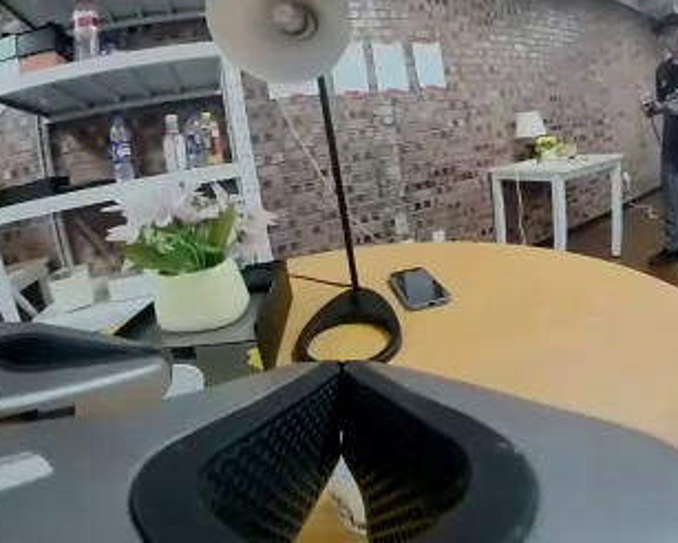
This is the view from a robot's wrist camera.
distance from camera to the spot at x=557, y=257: 59.1cm.
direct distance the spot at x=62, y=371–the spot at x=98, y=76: 119.7cm.
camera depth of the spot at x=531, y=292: 49.5cm.
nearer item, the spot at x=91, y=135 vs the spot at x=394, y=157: The spot at x=91, y=135.
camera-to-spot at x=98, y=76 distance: 84.0cm.
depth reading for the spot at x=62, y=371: 13.2cm.
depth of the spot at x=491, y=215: 216.7cm.
